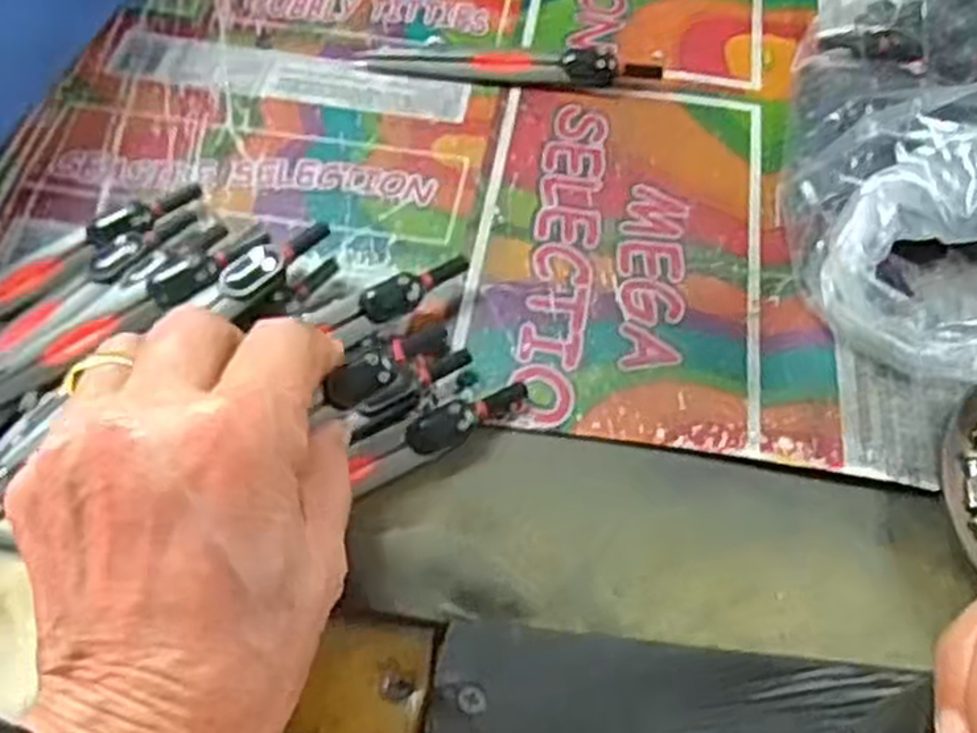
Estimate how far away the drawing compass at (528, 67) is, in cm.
41.5
